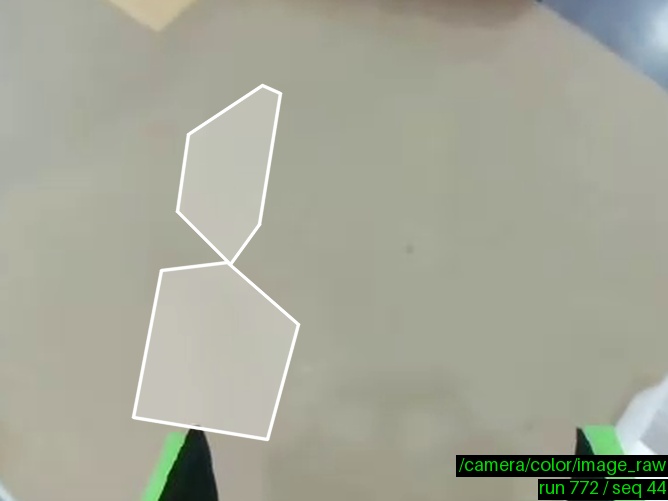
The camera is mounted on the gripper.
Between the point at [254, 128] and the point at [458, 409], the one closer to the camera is the point at [458, 409].
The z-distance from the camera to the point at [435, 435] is 425 mm.
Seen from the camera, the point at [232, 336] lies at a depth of 452 mm.
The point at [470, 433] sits 424 mm from the camera.
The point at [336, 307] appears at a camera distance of 454 mm.
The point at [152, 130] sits 501 mm from the camera.
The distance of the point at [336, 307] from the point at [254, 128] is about 156 mm.
